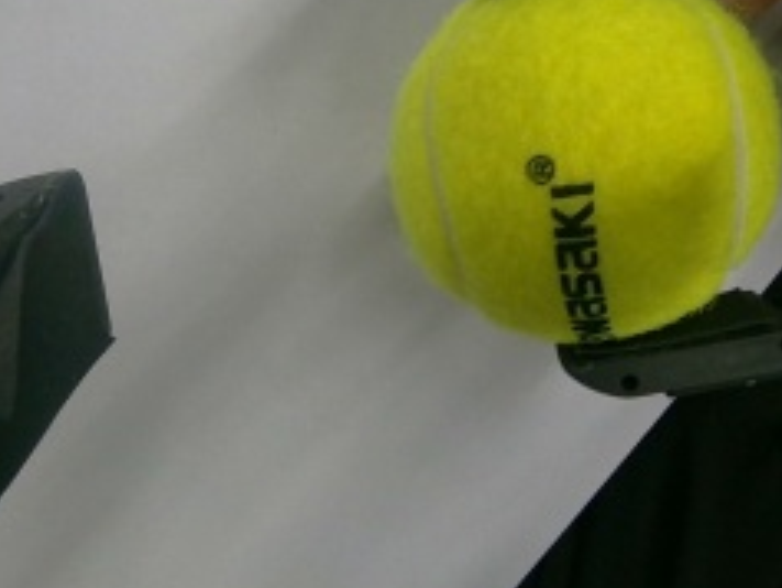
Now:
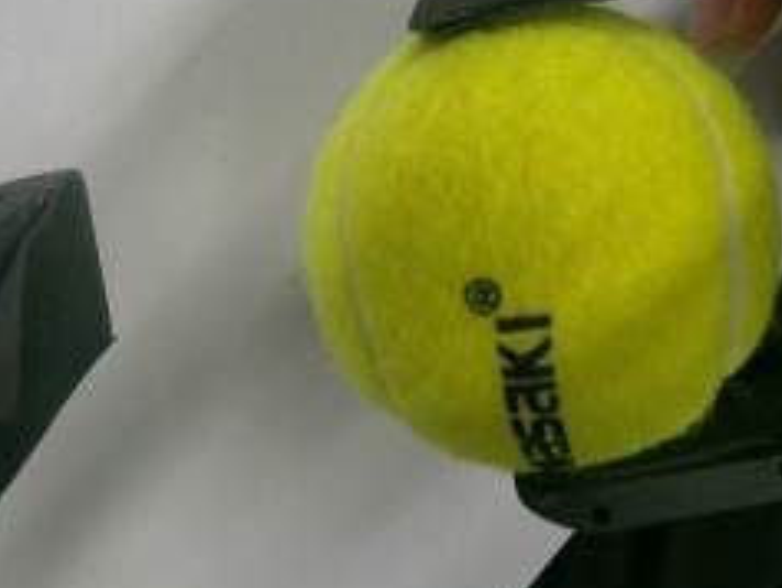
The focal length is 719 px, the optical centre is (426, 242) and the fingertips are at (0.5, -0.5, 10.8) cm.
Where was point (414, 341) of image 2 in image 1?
[484, 210]
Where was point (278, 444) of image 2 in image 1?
[344, 356]
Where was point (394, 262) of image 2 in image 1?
[470, 147]
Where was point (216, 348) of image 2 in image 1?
[292, 266]
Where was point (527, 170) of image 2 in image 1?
[577, 72]
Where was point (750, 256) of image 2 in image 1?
[753, 150]
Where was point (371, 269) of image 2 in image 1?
[451, 155]
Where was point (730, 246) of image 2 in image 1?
[737, 139]
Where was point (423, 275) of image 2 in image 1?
[494, 154]
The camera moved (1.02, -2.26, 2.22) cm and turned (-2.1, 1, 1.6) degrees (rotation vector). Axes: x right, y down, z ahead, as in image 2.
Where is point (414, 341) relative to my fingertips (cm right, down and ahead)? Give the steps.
Match in image 1: (484, 210)
Lens distortion: small
Corrected for the turn = (484, 210) rotated by (2.1, -1, -1.6) degrees = (470, 182)
Disparity in y = 182 - 341 = -159 px
Pixels from centre = 182 - 242 = -60 px
Depth = (focal length × move down - pixels from centre × move ahead) / disparity = (719 × (-2.26) - (-60) × 2.22) / (-159) = (-1624.94 - (-133.2)) / (-159) = -1491.74 / (-159) = 9.4 cm
Right of the camera = (x - centre x) × depth / focal length = (414 - 426) × 9.4 / 719 = -0.2 cm
Down from the camera = (y - centre y) × depth / focal length = (341 - 242) × 9.4 / 719 = 1.3 cm
Offset = (right, down, depth) - fingertips = (-0.2, 1.3, 9.4) - (0.5, -0.5, 10.8) = (-0.7, 1.8, -1.4) cm
Would closing now pinch that exact spot? maybe
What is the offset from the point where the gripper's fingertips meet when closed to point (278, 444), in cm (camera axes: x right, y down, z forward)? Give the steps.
Match in image 1: (344, 356)
Lens distortion: small
Corrected for the turn = (344, 356) rotated by (2.1, -1, -1.6) degrees = (335, 332)
Disparity in y = 332 - 444 = -112 px
Pixels from centre = 332 - 242 = 90 px
Depth = (focal length × move down - pixels from centre × move ahead) / disparity = (719 × (-2.26) - 90 × 2.22) / (-112) = (-1624.94 - 199.8) / (-112) = -1824.74 / (-112) = 16.3 cm
Right of the camera = (x - centre x) × depth / focal length = (278 - 426) × 16.3 / 719 = -3.4 cm
Down from the camera = (y - centre y) × depth / focal length = (444 - 242) × 16.3 / 719 = 4.6 cm
Offset = (right, down, depth) - fingertips = (-3.4, 4.6, 16.3) - (0.5, -0.5, 10.8) = (-3.9, 5.1, 5.5) cm
Would closing now pinch that exact spot? no
